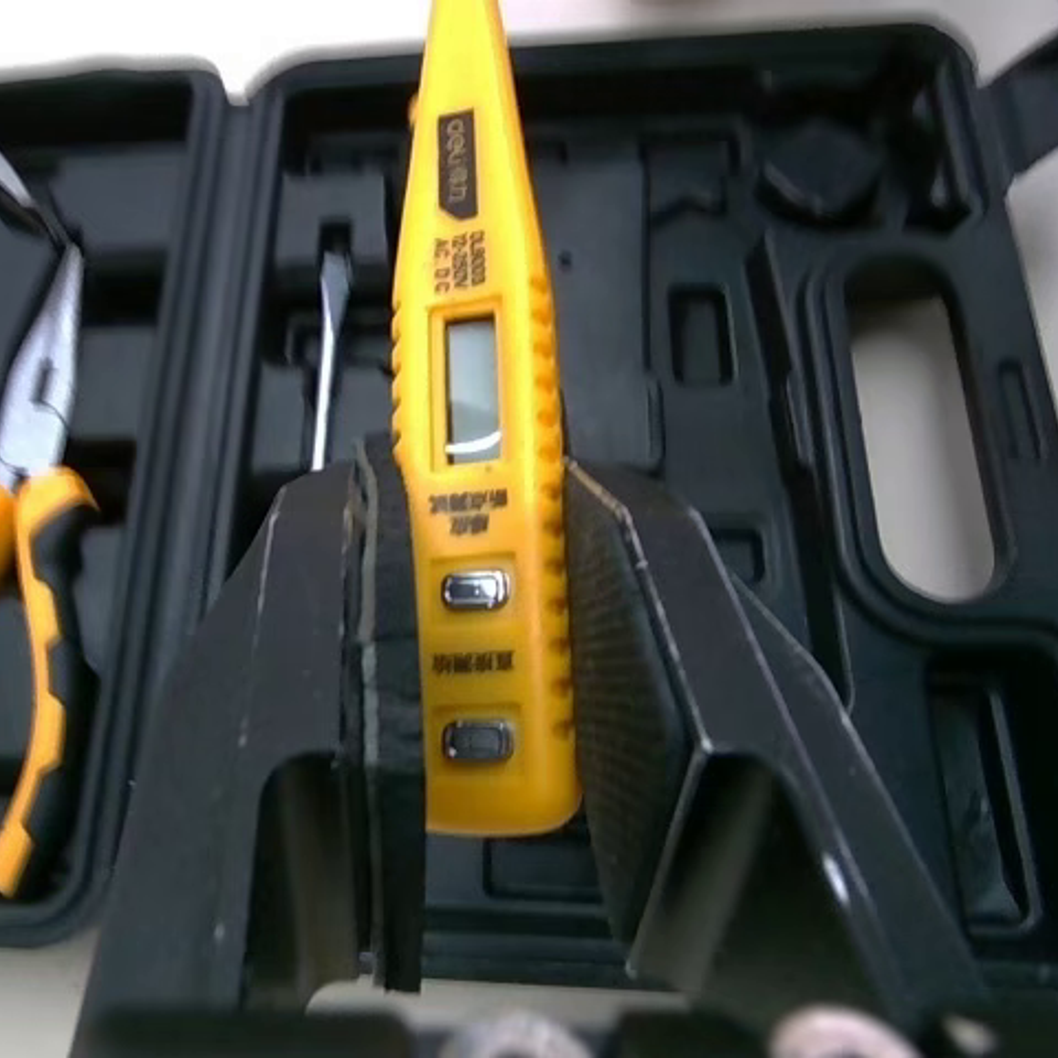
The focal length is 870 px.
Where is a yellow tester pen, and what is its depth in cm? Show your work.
Pixel: (474, 329)
Edges: (395, 421), (560, 413)
Apparent span = √((560 - 395)² + (421 - 413)²) = 165 px
Actual span ≈ 1.8 cm
Distance = focal length · actual span / apparent span = 870 · 1.8 / 165 = 9.5 cm
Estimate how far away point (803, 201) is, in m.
0.22
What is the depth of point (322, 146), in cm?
25.6
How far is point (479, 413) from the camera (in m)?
0.09
